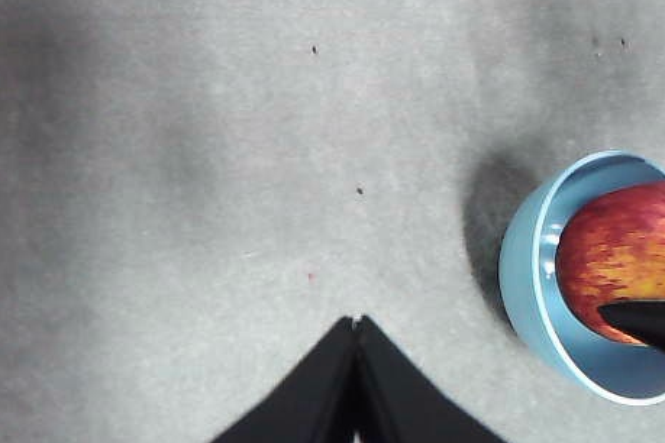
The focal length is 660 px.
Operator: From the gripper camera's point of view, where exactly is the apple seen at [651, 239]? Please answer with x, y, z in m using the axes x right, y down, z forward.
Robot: (0.129, 0.015, 0.287)
